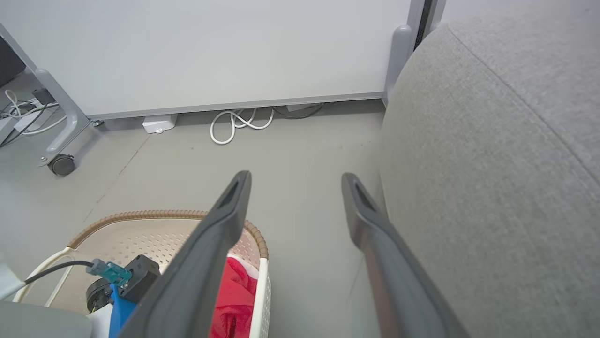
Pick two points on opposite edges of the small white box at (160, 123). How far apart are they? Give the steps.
Physical size ≈ 10.0 cm
Endpoints: (143, 125), (175, 122)
Size in the image = √((175 − 143)² + (125 − 122)²) = 32 px
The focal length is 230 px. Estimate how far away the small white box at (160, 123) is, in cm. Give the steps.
Distance from the camera = focal length × physical size ÷ size in the image = 230 × 10.0 ÷ 32 = 71.9 cm
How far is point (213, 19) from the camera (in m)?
0.499
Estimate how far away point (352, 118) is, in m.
0.687
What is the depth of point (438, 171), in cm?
18.8
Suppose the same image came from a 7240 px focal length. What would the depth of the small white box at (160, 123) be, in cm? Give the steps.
Distance from the camera = focal length × physical size ÷ size in the image = 7240 × 10.0 ÷ 32 = 2262.5 cm
